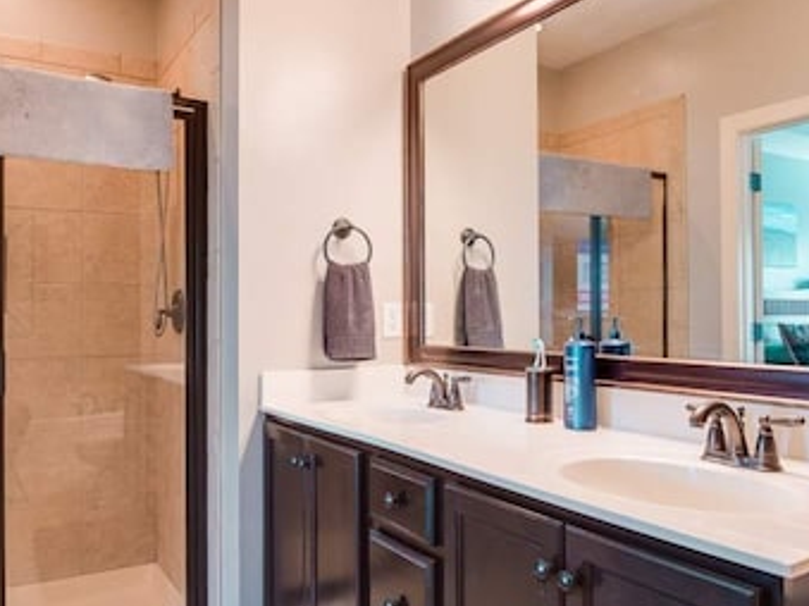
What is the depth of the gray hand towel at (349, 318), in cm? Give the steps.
Endpoints: (349, 262), (349, 362)
True span ≈ 32.1 cm
Span in the image = 362 − 262 = 100 px
Focal length ≈ 710 px
Depth = focal length × true span ÷ span in the image = 710 × 32.1 ÷ 100 = 227.9 cm
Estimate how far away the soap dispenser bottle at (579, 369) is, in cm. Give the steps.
Endpoints: (580, 320), (579, 431)
True span ≈ 26.4 cm
Span in the image = √((580 − 579)² + (431 − 320)²) = 111 px
Depth = focal length × true span ÷ span in the image = 710 × 26.4 ÷ 111 = 168.9 cm
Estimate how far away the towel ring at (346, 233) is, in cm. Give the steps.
Endpoints: (322, 243), (373, 244)
True span ≈ 16.8 cm
Span in the image = √((373 − 322)² + (244 − 243)²) = 51 px
Depth = focal length × true span ÷ span in the image = 710 × 16.8 ÷ 51 = 233.9 cm
